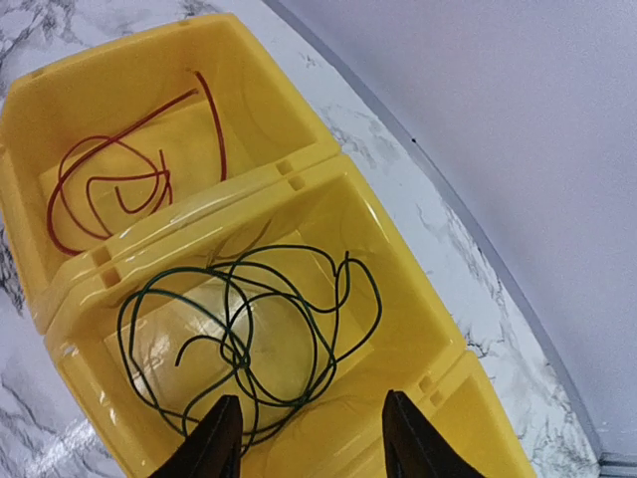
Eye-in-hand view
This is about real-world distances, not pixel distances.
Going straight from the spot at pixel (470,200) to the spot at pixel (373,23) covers nineteen centimetres.
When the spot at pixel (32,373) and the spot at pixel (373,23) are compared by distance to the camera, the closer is the spot at pixel (32,373).
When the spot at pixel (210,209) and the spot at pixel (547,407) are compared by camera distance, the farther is the spot at pixel (547,407).
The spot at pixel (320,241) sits twenty-one centimetres from the camera.
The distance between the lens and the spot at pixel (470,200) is thirty-one centimetres.
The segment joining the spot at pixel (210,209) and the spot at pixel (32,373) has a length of sixteen centimetres.
